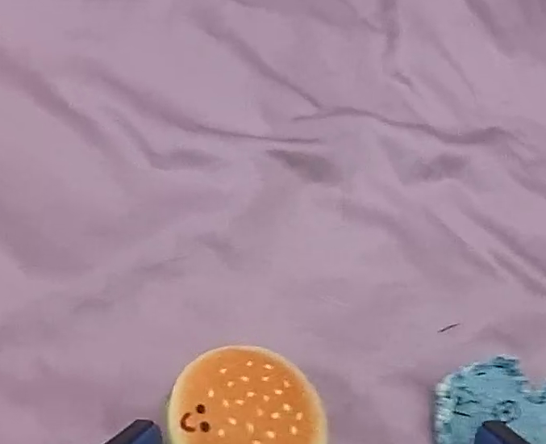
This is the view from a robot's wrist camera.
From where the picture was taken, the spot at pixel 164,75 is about 27.8 cm away.
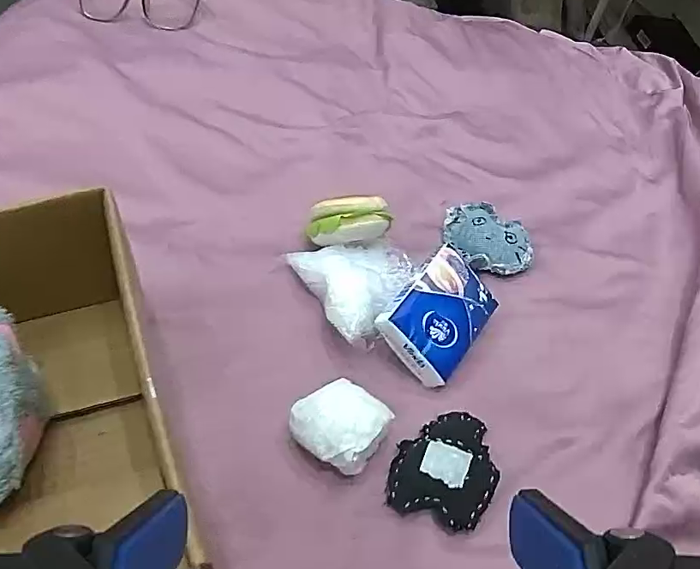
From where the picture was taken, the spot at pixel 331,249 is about 40.5 cm away.
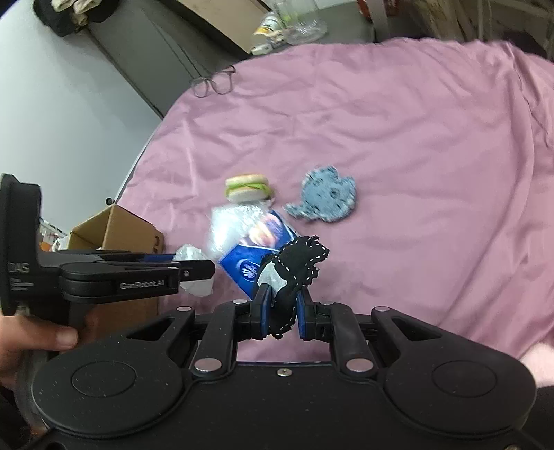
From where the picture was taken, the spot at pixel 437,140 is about 23.9 cm away.
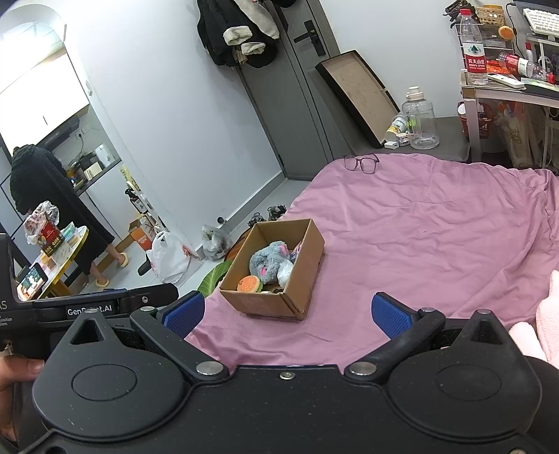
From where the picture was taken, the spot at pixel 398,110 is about 112.4 cm away.
